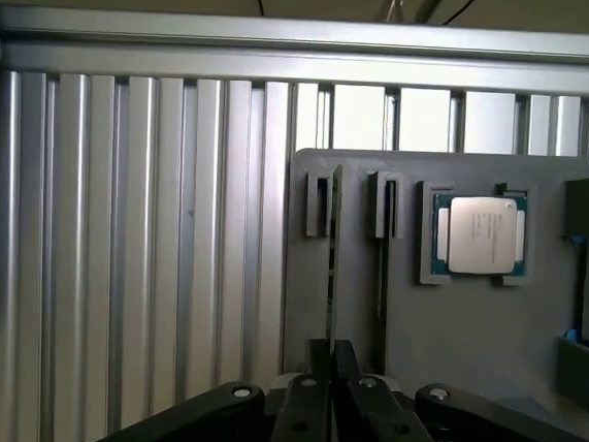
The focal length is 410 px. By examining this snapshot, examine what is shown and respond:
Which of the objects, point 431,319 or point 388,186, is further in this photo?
point 431,319

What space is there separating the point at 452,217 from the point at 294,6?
3.360ft

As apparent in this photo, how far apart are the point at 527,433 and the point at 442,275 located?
0.481ft

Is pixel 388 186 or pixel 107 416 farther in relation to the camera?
pixel 107 416

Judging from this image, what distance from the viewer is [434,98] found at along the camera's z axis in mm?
244

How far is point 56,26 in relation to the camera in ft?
0.776

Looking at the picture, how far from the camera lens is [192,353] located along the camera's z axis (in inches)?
9.41

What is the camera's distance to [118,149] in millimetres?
243

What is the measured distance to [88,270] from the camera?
239 mm

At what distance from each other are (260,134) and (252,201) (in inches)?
1.59

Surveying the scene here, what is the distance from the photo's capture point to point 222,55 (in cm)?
24.3

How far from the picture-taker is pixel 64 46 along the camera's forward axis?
0.788ft

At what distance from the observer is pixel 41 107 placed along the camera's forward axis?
0.239 metres

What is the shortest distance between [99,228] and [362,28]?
19.5cm

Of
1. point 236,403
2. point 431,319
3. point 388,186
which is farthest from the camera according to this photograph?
point 431,319

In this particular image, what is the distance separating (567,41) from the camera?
0.246 m

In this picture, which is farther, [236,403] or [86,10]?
[86,10]

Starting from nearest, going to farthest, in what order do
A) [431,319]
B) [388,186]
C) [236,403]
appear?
[236,403] → [388,186] → [431,319]

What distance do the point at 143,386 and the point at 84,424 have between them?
0.140ft

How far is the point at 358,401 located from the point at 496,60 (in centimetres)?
23.3

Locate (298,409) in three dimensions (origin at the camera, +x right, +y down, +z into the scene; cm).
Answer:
(0.1, 4.4, 9.2)

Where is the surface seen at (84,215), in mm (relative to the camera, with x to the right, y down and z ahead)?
(-125, -3, 240)

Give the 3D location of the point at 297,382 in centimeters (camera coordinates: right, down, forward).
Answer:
(0.1, 4.5, 11.0)
